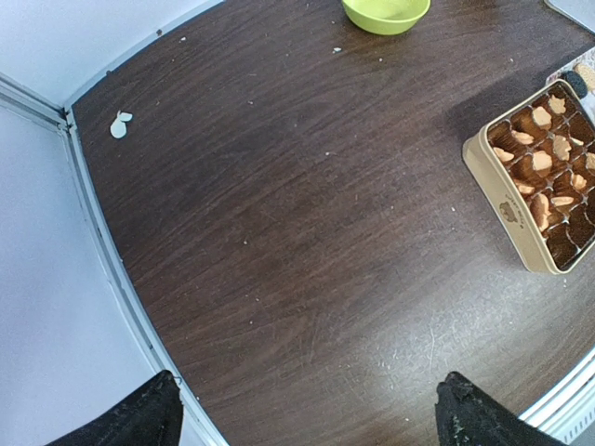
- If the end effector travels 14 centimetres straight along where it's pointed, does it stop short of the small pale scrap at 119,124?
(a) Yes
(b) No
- a
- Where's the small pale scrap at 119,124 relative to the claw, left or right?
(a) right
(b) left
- b
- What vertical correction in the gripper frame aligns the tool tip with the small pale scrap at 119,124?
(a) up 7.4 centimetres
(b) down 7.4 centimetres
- a
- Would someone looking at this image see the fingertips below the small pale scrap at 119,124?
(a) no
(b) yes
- b
